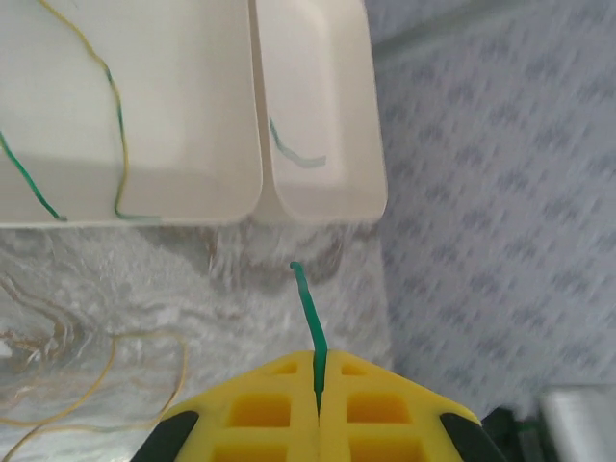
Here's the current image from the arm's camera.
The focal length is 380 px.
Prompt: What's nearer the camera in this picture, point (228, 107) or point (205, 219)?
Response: Point (205, 219) is closest.

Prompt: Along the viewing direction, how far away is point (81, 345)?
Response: Looks like 29.7 cm.

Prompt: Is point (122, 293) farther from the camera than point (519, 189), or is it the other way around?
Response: I think point (519, 189).

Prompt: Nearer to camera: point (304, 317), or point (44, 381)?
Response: It's point (44, 381).

